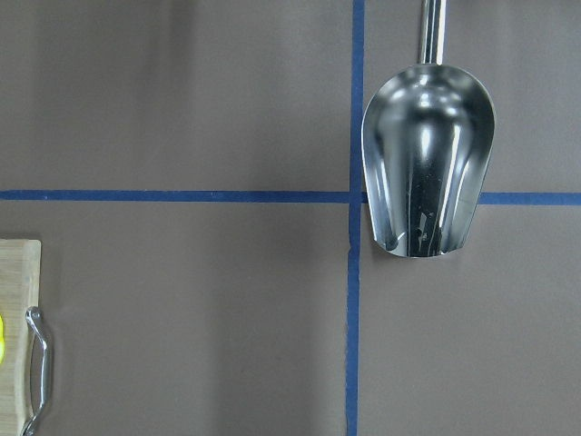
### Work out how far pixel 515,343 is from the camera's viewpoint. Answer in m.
~0.335 meters

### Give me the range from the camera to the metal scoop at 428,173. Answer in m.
~0.321 meters

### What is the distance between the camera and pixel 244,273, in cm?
~36.7 centimeters

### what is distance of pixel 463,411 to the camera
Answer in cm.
~33.7 centimeters

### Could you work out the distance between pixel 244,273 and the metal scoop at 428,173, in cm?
~17.4 centimeters

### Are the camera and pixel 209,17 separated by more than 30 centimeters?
yes

